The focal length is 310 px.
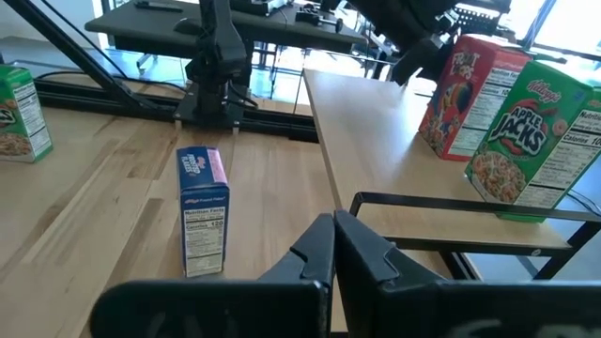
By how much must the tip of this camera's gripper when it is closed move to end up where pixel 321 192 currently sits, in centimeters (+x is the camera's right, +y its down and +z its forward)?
(1.4, 2.0, 39.2)

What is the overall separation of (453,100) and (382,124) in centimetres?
9.1

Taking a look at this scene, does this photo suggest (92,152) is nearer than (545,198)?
No

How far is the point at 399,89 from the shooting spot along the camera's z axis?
1.792 feet

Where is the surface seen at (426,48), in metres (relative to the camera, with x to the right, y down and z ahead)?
(0.125, -0.125, 0.315)

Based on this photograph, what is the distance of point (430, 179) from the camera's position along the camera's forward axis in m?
0.305

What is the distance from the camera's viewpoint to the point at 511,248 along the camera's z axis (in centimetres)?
24.5

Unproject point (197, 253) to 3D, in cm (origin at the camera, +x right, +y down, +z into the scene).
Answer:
(-11.0, 8.6, 30.7)

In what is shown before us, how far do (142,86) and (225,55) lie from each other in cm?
28.4

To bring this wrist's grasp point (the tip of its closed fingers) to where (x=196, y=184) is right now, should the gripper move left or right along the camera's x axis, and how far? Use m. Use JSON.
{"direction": "left", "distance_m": 0.107}

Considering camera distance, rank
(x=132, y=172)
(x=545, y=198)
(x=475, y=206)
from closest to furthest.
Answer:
(x=475, y=206), (x=545, y=198), (x=132, y=172)

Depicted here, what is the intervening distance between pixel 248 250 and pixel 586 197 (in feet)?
10.326

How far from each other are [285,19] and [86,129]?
0.650 m

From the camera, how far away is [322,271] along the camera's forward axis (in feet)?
0.204

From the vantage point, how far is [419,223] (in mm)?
243

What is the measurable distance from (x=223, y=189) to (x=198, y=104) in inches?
14.46

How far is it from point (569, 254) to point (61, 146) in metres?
0.643

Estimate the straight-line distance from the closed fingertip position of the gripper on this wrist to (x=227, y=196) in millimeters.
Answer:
190

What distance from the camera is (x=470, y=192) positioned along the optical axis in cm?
29.8

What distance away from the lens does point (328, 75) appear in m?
0.539

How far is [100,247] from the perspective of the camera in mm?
336

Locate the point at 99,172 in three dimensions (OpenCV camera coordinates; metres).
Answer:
(-0.299, 0.005, 0.435)

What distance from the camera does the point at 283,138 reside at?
623mm

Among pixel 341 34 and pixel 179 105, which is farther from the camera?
pixel 341 34

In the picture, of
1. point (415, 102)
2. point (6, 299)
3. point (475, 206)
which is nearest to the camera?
point (475, 206)

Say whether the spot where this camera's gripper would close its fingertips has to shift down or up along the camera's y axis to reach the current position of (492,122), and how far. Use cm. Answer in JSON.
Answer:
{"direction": "up", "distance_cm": 6.3}
